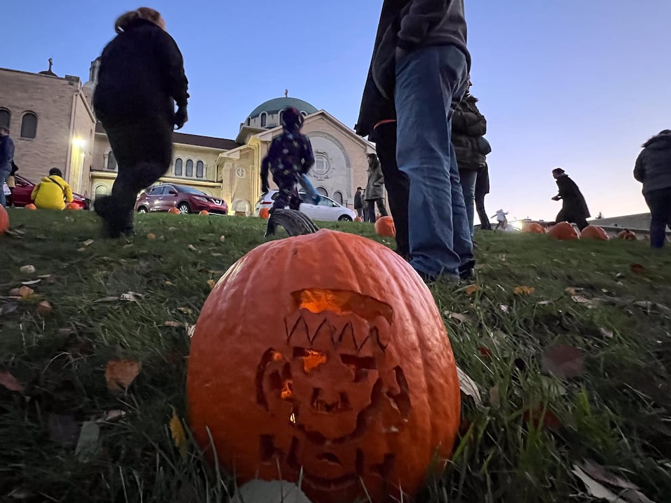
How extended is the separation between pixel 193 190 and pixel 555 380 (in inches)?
772

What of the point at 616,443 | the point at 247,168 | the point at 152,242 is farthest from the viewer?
the point at 247,168

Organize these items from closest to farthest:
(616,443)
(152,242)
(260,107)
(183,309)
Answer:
(616,443), (183,309), (152,242), (260,107)

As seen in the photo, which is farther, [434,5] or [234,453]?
[434,5]

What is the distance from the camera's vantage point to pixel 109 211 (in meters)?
3.70

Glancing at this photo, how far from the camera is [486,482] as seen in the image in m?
0.96

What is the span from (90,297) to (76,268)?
0.84 m

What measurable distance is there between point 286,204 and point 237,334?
17.9 ft

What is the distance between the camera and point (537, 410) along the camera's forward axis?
3.79ft

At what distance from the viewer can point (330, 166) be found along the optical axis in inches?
1336

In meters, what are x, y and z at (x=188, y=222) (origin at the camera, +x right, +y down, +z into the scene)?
(-2.19, -0.43, 6.18)

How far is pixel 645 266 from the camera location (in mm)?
4379

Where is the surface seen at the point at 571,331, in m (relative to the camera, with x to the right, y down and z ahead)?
(0.99, 0.33, 1.93)

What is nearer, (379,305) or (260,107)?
(379,305)

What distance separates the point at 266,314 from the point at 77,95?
34.2 meters

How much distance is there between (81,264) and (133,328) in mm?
1586

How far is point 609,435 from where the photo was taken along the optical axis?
3.62 ft

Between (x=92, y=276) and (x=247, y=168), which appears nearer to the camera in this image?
(x=92, y=276)

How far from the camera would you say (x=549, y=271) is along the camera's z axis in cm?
348

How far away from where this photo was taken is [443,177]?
7.83 feet

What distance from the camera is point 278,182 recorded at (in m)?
6.27

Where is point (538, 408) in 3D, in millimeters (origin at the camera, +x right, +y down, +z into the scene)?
(502, 389, 1153)

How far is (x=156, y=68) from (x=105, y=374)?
314cm
